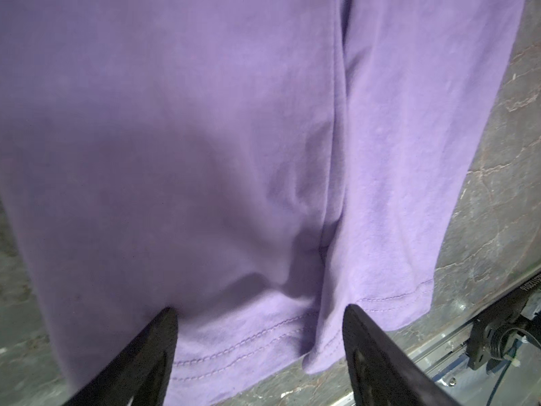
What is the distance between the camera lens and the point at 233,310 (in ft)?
0.332

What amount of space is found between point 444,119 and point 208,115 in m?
0.124

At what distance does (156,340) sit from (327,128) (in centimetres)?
9.7

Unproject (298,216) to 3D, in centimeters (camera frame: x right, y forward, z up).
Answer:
(1.2, 10.2, -0.5)

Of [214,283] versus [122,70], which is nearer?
[122,70]

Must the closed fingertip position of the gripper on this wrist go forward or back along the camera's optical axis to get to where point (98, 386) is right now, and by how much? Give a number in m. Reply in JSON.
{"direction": "back", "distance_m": 0.038}

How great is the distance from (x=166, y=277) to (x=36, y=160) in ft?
0.175

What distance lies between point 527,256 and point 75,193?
0.390 m

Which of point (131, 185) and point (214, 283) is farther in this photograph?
point (214, 283)

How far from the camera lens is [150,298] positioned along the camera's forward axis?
0.087m

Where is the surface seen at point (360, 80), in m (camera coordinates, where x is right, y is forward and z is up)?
(0.036, 0.092, 0.046)

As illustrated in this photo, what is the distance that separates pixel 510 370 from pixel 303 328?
17.10 inches

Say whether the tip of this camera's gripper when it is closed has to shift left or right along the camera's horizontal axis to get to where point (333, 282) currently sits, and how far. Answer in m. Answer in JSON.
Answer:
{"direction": "right", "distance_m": 0.036}

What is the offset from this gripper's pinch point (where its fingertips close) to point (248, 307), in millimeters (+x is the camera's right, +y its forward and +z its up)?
(-5, 8, 3)

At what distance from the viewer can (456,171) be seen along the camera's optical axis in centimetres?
14.4

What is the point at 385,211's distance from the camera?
122mm

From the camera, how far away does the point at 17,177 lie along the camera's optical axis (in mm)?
61

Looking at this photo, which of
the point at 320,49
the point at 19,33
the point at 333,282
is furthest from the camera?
the point at 333,282

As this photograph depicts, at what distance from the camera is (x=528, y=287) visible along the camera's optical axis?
27.3cm

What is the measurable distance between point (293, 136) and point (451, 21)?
91 millimetres

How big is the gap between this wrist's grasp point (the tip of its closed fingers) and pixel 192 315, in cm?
2.8

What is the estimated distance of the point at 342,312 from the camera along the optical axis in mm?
125

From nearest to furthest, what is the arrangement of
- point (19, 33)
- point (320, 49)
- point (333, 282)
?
1. point (19, 33)
2. point (320, 49)
3. point (333, 282)

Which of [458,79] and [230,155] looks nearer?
[230,155]

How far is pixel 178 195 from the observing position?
81 mm

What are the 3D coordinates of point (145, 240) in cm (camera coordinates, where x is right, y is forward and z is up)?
(-4.5, 8.1, -1.2)

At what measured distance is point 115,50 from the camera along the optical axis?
6.1 centimetres
